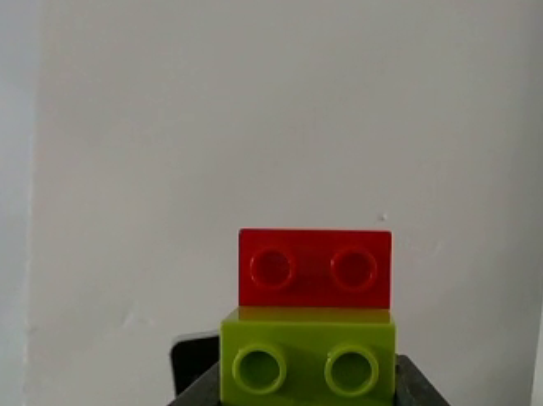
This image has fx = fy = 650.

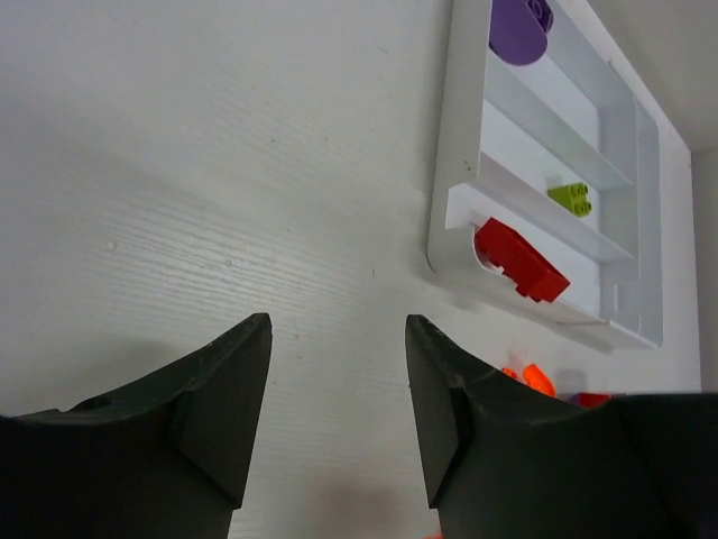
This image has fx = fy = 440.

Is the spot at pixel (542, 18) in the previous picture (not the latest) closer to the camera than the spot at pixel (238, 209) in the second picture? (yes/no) no
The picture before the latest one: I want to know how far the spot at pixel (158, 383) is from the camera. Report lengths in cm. 72.7 centimeters
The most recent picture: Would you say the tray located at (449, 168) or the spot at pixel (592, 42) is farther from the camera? the spot at pixel (592, 42)
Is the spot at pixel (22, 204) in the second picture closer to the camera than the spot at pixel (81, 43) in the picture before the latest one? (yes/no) yes
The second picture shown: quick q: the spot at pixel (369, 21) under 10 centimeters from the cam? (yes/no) no
